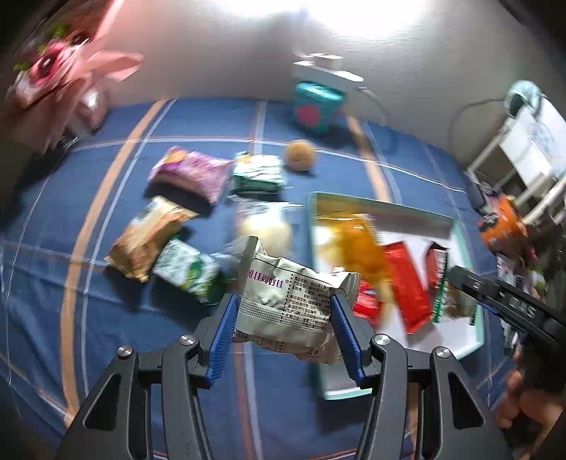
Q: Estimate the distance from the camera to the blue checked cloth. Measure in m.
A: 0.188
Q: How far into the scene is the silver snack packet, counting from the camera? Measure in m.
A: 0.124
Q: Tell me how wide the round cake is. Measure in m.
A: 0.045
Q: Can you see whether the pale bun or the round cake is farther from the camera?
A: round cake
